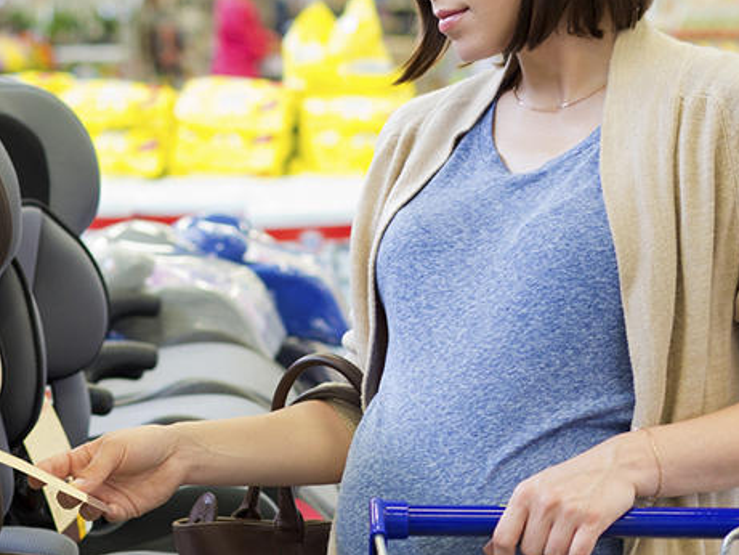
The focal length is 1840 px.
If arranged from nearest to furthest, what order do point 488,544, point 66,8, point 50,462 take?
point 488,544
point 50,462
point 66,8

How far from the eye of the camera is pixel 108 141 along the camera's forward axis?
5455 mm

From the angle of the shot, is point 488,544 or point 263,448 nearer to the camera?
point 488,544

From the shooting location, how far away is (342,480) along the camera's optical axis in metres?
1.80

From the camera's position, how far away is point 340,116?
18.3ft

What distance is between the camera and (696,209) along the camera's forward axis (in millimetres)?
1560

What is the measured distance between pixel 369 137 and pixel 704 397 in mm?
4031

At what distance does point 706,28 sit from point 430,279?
6.98 meters

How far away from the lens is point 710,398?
1.61 m

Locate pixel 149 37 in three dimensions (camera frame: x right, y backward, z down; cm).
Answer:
(-96, -818, -105)

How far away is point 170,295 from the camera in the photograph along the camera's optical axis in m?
3.67

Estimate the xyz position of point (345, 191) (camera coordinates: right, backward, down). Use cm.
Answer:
(-7, -521, -24)

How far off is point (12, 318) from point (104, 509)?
17.0 inches

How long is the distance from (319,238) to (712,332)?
10.8 ft

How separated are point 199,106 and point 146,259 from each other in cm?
185

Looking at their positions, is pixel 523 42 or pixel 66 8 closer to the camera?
pixel 523 42

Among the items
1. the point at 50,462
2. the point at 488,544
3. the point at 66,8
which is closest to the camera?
the point at 488,544

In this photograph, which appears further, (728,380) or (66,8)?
(66,8)

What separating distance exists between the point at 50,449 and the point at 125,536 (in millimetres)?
328

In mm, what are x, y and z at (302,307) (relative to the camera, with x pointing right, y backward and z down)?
(-147, -4044, 65)

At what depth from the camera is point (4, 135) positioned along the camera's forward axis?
2.94 m

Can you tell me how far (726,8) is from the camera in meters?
8.46

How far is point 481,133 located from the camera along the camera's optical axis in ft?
5.71
